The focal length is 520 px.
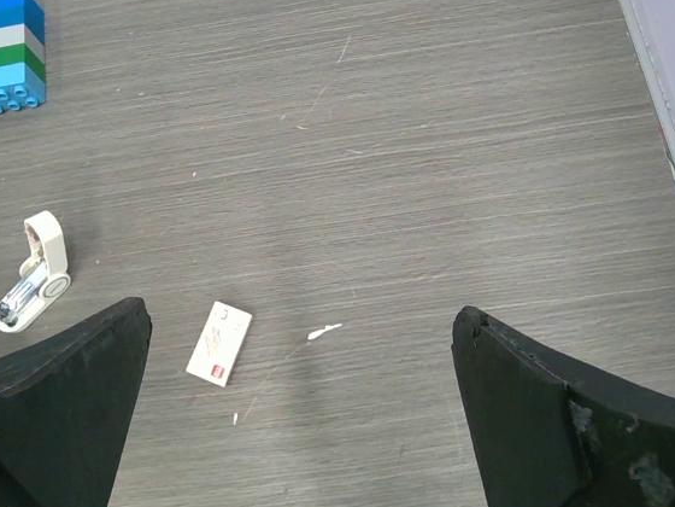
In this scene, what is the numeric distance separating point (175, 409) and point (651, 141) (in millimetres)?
420

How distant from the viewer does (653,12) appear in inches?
17.75

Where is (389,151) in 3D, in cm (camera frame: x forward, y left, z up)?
(42.1, -4.1, 8.1)

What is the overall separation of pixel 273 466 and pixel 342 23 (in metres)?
0.363

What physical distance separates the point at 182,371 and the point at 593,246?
0.321 metres

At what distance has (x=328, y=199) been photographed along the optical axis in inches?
16.20

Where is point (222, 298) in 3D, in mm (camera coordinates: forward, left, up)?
(393, 88, -35)

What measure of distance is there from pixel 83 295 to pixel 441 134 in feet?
1.019

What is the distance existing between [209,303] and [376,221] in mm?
143

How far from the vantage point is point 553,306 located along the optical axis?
390 millimetres

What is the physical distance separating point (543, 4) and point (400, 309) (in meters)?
0.292

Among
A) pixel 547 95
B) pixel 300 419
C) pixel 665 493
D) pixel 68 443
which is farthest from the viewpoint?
pixel 547 95

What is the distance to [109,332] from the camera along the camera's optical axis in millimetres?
118

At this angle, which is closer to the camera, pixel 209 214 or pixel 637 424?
pixel 637 424

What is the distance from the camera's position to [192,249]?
403 mm

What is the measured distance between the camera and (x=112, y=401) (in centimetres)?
11.9

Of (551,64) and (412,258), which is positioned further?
(551,64)

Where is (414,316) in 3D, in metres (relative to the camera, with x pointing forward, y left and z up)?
(0.388, -0.056, -0.047)

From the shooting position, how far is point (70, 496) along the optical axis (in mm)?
99

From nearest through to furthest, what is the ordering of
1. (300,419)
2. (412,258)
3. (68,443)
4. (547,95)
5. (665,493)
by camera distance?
(665,493) → (68,443) → (300,419) → (412,258) → (547,95)

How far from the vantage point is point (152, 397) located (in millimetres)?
375

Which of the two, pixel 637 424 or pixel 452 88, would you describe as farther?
pixel 452 88

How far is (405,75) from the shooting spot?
43.8cm
